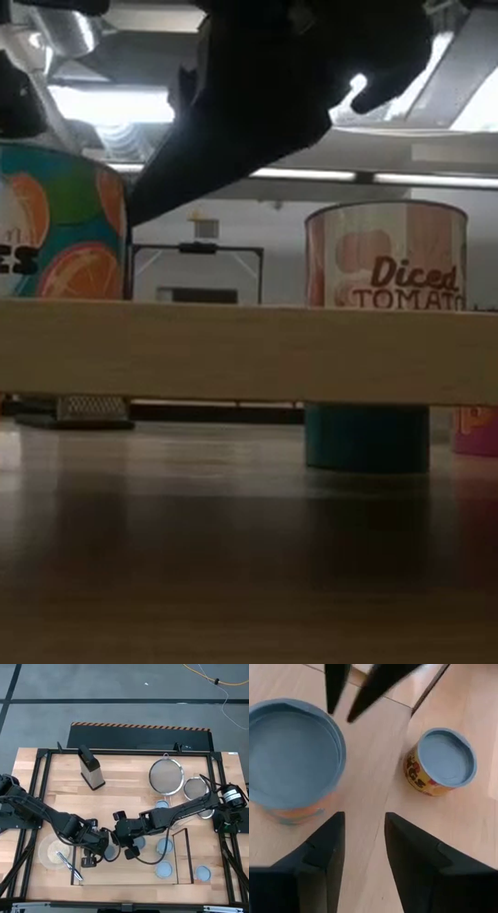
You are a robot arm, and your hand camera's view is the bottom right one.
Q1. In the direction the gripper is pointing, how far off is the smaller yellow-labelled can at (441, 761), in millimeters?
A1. 127

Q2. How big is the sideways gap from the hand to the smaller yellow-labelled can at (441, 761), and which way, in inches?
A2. 3.5 to the right

